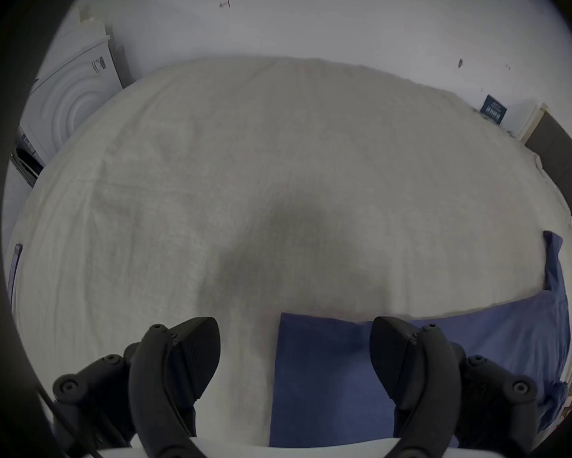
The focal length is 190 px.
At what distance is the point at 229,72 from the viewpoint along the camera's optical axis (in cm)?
37.6

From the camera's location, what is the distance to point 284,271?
134 mm

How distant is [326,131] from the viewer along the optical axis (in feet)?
0.714

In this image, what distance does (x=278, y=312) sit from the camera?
120mm

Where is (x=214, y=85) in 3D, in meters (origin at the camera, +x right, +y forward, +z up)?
(-0.156, 0.319, 0.303)

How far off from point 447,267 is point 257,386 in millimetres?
181

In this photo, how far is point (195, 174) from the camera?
18.1 centimetres

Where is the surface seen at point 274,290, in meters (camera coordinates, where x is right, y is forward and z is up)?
(-0.008, 0.128, -0.042)

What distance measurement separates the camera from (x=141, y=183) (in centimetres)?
17.8

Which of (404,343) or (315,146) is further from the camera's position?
(315,146)

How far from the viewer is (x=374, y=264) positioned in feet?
0.445

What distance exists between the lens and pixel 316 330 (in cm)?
11.3

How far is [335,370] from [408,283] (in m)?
0.085

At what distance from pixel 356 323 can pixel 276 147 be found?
18.5 centimetres

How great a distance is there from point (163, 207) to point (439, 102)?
28.07 inches

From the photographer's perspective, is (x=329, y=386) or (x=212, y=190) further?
(x=212, y=190)

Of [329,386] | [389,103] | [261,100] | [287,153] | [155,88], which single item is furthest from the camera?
[155,88]

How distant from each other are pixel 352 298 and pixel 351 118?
243 millimetres

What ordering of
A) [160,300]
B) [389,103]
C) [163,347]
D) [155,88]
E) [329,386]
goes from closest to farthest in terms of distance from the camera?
[163,347] → [329,386] → [160,300] → [389,103] → [155,88]

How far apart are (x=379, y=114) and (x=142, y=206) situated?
354 millimetres

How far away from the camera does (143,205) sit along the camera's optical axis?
16.3 cm

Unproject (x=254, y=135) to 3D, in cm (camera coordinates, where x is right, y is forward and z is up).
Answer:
(-3.9, 21.2, 11.2)

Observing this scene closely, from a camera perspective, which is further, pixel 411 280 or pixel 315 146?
pixel 315 146
